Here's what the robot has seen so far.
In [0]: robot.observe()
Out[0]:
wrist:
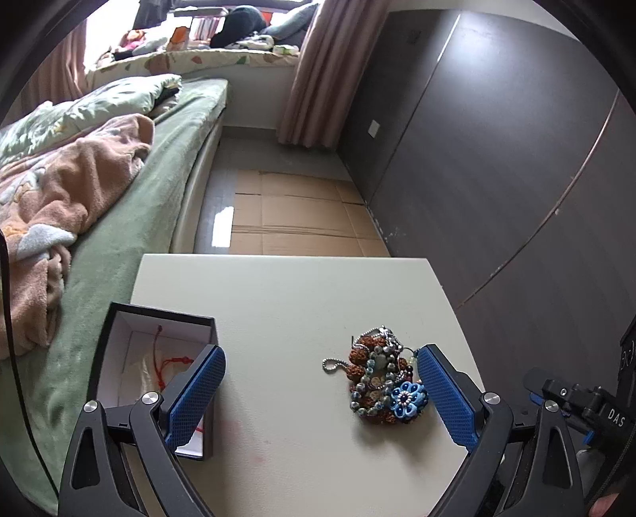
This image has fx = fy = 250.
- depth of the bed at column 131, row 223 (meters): 0.28
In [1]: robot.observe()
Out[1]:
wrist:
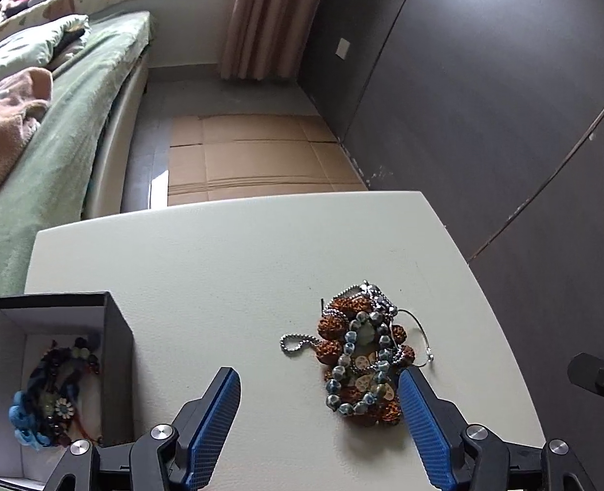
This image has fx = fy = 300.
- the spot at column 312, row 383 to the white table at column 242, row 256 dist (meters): 0.12
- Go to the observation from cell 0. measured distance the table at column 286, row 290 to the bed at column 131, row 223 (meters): 0.26
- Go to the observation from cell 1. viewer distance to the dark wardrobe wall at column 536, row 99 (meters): 0.44
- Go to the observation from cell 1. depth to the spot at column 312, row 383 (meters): 0.19
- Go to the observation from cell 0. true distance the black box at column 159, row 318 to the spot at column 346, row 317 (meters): 0.20
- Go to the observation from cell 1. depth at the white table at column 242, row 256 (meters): 0.25
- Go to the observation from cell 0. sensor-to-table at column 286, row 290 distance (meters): 0.29
